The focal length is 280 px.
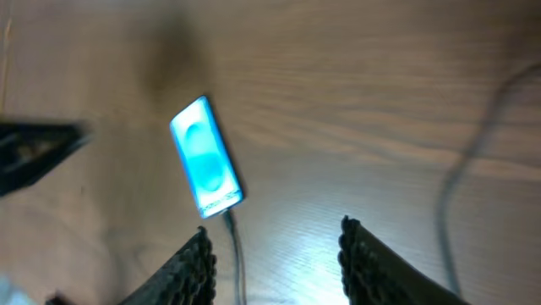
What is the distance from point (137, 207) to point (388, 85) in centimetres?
42.0

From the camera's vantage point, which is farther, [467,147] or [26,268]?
[26,268]

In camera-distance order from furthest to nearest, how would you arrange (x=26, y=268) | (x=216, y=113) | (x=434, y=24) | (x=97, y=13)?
(x=26, y=268), (x=97, y=13), (x=216, y=113), (x=434, y=24)

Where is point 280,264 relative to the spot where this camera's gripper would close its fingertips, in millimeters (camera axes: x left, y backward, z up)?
(-15, -236, -102)

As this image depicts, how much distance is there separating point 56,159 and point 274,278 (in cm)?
26.6

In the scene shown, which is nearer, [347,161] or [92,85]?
[347,161]

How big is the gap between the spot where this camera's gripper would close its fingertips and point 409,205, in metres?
0.220

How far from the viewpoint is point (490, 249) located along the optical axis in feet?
0.768

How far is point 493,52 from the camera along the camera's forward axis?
236mm

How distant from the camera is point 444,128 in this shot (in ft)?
0.829

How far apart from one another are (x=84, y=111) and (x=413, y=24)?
0.578 m

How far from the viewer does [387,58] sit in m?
0.277

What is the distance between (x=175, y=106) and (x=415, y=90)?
0.324 meters

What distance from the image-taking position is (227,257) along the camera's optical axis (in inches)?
14.50

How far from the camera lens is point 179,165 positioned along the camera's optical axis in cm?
41.3

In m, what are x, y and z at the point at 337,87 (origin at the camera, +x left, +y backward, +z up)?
(-0.077, -0.301, 0.069)

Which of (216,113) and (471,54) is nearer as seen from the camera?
(471,54)

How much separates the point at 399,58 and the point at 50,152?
0.347 m

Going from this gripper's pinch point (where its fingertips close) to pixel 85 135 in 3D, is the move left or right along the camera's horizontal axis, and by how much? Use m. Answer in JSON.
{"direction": "left", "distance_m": 0.185}

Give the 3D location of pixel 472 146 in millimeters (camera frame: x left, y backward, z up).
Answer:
(-183, -242, 4)

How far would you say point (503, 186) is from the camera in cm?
23.1

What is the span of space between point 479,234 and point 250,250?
243 millimetres

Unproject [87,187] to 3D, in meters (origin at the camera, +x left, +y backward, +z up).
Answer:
(0.353, -0.533, -0.071)

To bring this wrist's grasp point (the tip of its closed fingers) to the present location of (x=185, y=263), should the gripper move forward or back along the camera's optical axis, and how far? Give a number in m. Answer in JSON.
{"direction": "back", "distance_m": 0.019}

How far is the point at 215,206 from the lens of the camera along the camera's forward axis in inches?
14.53

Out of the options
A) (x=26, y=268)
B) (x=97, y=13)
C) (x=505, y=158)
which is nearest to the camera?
(x=505, y=158)

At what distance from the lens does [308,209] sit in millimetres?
315
